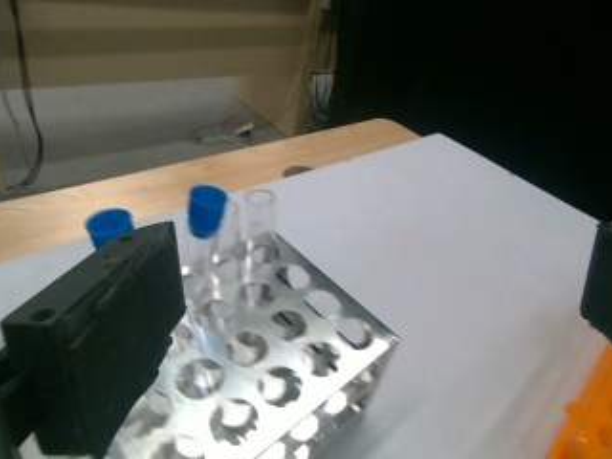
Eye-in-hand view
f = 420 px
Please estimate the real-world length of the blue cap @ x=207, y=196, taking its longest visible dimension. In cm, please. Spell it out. two centimetres
